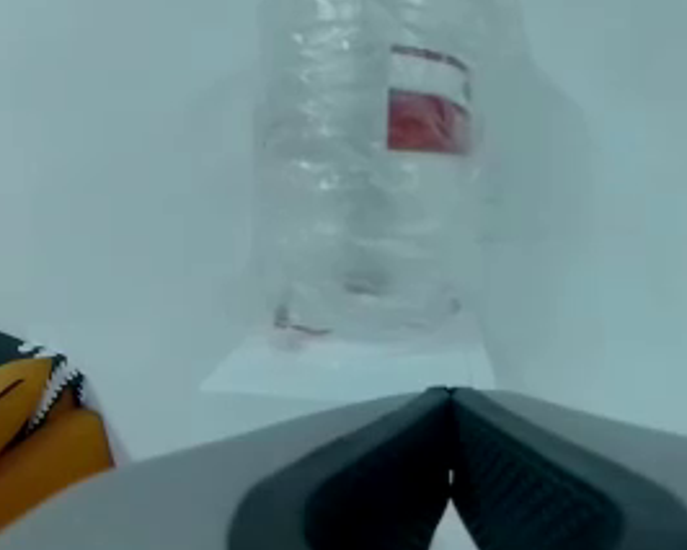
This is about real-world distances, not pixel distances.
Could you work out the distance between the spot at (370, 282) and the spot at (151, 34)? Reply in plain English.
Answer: Straight line: 61.7 cm.
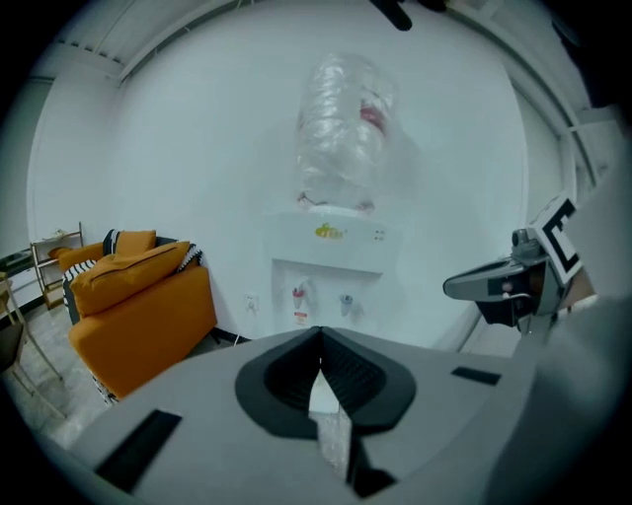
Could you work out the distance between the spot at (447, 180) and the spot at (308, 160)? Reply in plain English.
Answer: Straight line: 59.0 cm.
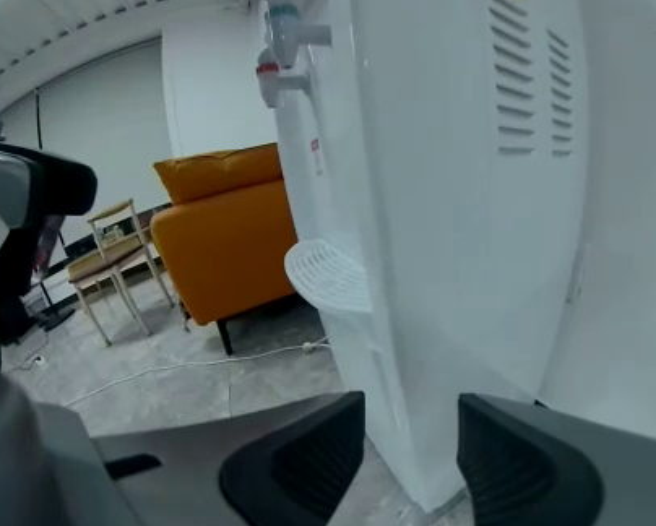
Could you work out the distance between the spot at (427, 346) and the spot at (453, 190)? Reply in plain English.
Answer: Straight line: 9.9 cm.
